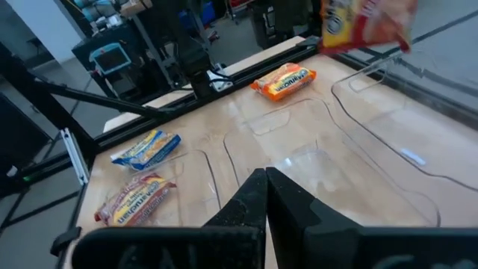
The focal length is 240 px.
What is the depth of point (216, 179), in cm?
46.5
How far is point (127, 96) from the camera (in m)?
2.633
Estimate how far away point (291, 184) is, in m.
0.086
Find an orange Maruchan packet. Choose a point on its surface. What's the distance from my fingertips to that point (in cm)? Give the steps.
Where the fingertips would meet: pixel (263, 177), depth ≈ 10.9 cm
Orange Maruchan packet: pixel (289, 78), depth ≈ 59.0 cm
Ahead = object depth - fingertip depth = 59.0 - 10.9 = 48.1 cm
Right of the fingertips ≈ 11.0 cm
Down from the fingertips ≈ -15.9 cm
Distance = sqrt(ahead^2 + right^2 + down^2) = sqrt(48.1^2 + 11.0^2 + (-15.9)^2) = 51.8 cm
